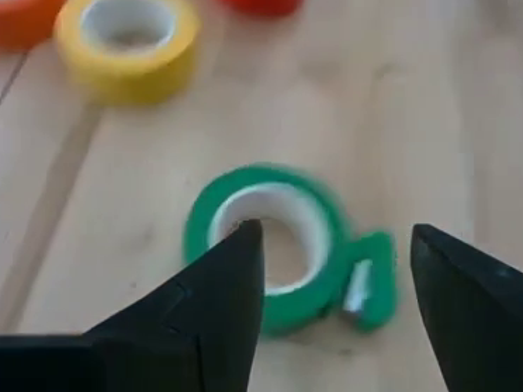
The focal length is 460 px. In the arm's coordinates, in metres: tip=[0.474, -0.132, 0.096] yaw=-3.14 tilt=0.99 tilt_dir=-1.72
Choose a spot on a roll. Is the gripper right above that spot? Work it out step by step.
Roll: at (127, 20)
Where the gripper would land: (292, 312)
Offset right in the picture ≈ -0.082 m
Offset up in the picture ≈ 0.135 m
Picture right, in the arm's axes = (cos(yaw), sin(yaw)) = (cos(-3.14), sin(-3.14)) = (-1.000, -0.002)
Picture up, in the arm's axes = (-sin(yaw), cos(yaw)) = (0.002, -1.000)
Move = offset right × picture right + offset up × picture up = -0.082 × (-1.000, -0.002) + 0.135 × (0.002, -1.000) = (0.082, -0.135) m
New position = tip + move = (0.474, -0.132) + (0.082, -0.135) = (0.556, -0.267) m
Distance to move = √(0.082² + (-0.135)²) = 0.158 m
Lined up (within 0.02 m)? 0.158 ≥ 0.02, so no
